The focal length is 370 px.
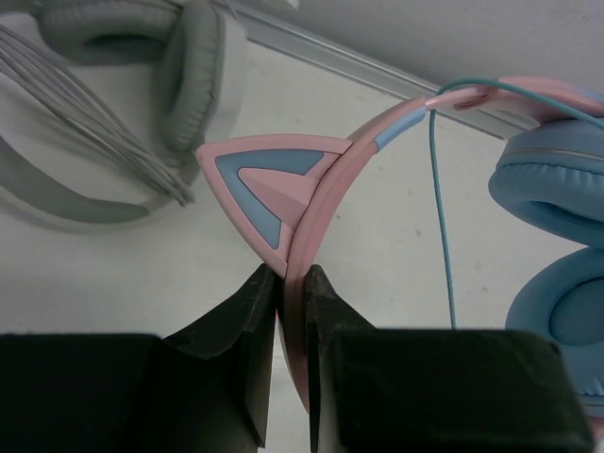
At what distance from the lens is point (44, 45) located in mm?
275

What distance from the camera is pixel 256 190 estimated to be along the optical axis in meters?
0.14

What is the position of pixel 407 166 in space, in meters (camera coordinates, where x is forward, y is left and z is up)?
(0.423, -0.118, 0.069)

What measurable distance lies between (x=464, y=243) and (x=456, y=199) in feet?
0.17

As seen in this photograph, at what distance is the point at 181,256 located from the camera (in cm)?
31.5

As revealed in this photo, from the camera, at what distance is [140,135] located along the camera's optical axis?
31.2cm

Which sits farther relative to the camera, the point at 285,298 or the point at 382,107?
the point at 382,107

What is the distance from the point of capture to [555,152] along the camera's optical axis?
154mm

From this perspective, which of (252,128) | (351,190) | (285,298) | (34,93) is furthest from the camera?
(351,190)

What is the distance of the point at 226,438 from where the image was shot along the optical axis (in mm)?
70

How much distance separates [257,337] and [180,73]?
24.1 centimetres

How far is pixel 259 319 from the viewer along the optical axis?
0.09 meters

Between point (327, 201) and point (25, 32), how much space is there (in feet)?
0.92

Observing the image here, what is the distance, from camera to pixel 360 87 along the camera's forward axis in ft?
1.39

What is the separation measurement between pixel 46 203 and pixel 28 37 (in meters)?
0.13

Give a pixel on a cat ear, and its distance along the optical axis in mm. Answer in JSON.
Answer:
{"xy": [269, 180], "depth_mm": 135}

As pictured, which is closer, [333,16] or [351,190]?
[351,190]

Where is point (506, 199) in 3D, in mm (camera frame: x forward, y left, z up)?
(178, -98, 13)

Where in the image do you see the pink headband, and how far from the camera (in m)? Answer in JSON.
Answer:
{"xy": [326, 189], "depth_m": 0.135}
